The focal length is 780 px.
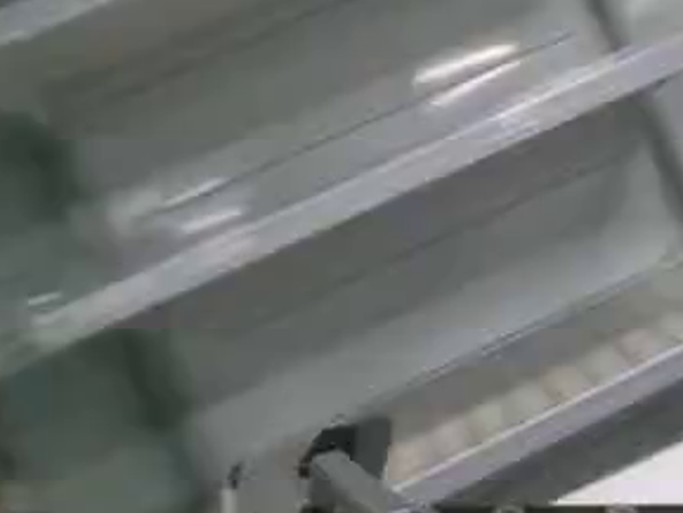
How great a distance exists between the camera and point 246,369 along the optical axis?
4.427 ft

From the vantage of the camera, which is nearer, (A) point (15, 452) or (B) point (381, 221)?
(A) point (15, 452)

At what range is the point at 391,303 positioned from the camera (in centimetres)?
132.7

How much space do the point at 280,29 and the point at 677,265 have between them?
0.777 meters

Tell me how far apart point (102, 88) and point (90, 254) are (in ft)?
0.863

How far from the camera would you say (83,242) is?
132.7 centimetres

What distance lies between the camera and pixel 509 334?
132.0 centimetres

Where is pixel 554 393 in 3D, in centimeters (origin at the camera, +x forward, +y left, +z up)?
(102.9, -28.9, -18.7)

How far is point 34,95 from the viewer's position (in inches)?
50.21

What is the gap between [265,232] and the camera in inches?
37.69

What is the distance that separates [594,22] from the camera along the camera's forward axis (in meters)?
1.268

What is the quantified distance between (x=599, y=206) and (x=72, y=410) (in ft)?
2.788

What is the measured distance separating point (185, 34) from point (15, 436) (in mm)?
662

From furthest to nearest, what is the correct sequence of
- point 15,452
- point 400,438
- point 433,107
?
point 433,107 > point 400,438 > point 15,452

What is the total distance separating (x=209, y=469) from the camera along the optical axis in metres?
1.351

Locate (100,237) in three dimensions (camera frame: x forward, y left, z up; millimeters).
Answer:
(1345, 371, 31)

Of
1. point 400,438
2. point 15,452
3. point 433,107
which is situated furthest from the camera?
point 433,107

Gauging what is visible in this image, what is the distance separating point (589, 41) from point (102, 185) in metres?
0.834

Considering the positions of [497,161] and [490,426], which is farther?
[497,161]

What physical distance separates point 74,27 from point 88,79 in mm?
298

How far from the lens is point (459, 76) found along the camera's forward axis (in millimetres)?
1303

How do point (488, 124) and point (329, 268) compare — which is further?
point (329, 268)

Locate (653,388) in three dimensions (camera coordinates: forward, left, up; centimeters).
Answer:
(93.9, -39.5, -17.0)
